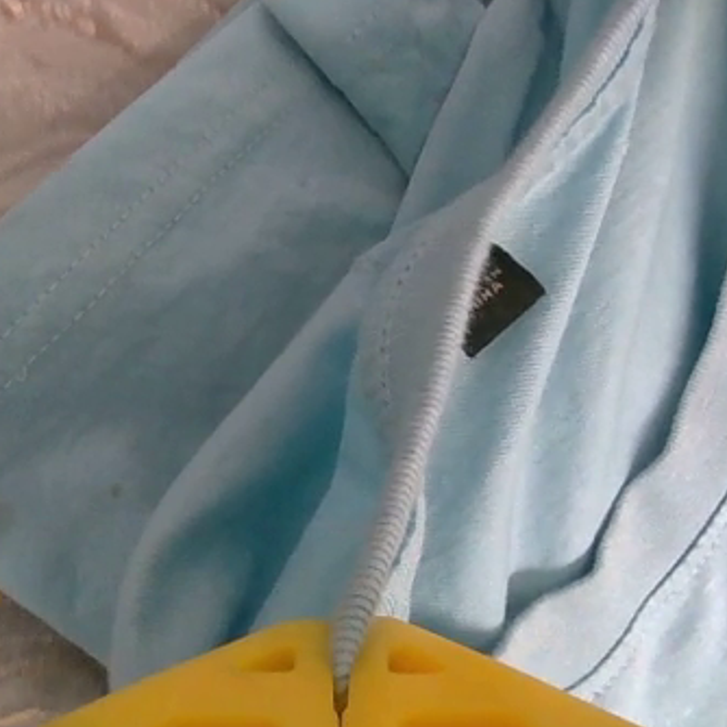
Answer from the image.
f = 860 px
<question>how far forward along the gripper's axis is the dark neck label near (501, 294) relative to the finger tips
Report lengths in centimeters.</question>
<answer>5.5 centimeters from the fingertips.</answer>
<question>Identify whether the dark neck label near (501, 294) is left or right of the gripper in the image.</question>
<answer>I'm going with right.</answer>
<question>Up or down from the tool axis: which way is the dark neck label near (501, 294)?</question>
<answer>Move up.</answer>
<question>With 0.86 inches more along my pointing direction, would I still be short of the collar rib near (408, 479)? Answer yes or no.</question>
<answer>No.</answer>
